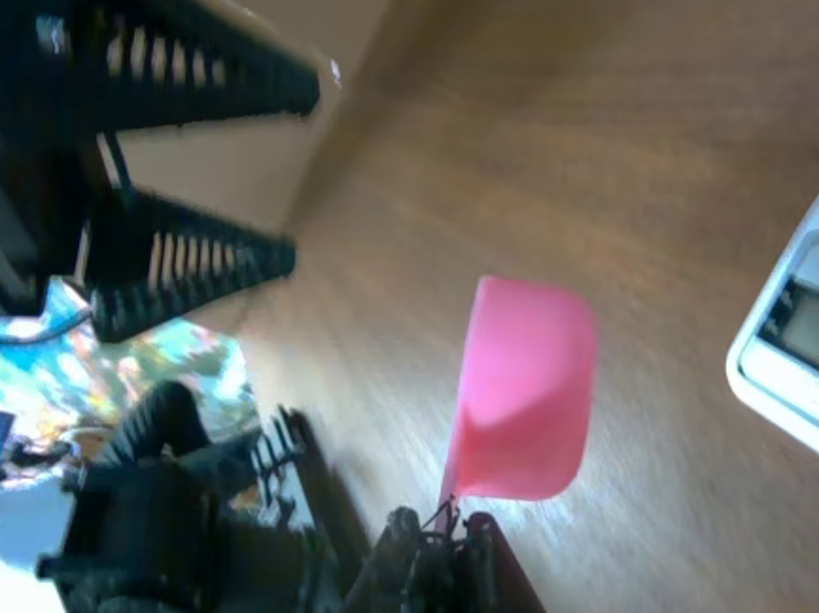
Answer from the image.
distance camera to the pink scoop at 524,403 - 10.6 cm
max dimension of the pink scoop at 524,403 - 3.9 cm
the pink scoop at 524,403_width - 2.4 cm
